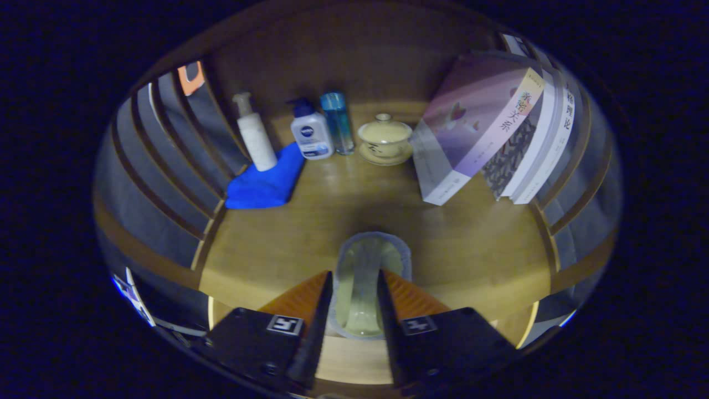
Query: Point to the saucer.
Result: <386, 161>
Query: Find the blue cloth. Give the pixel, then the depth in m.
Result: <266, 180>, 0.265 meters
Query: I need to know: is the teal bottle over 0.11 meters from the camera?
Result: Yes.
